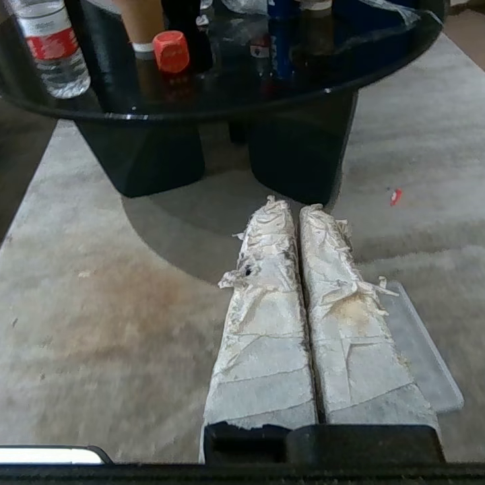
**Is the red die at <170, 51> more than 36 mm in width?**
Yes.

